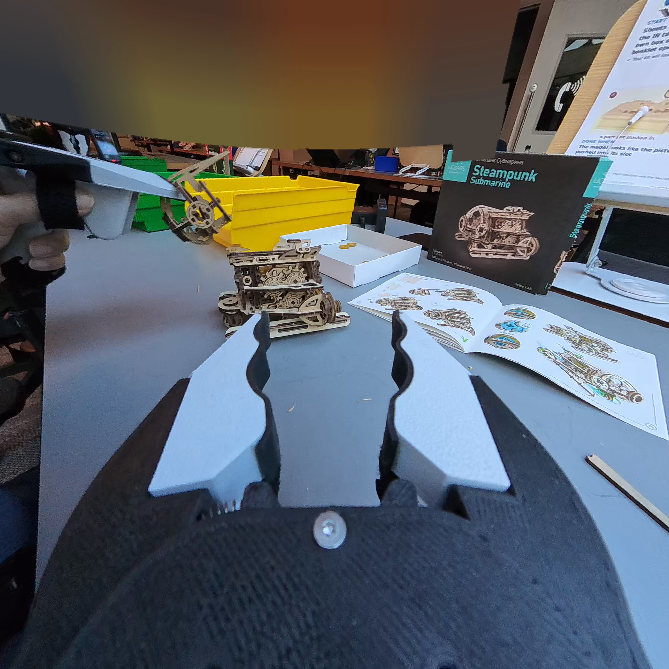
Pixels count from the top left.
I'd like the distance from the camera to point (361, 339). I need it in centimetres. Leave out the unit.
30.0
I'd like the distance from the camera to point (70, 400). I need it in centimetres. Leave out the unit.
21.7
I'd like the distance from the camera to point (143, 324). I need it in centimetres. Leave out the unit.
30.9
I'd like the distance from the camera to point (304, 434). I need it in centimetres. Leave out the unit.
20.0
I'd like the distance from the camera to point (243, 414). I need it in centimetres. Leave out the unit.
7.7
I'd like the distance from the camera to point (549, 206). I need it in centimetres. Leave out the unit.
36.1
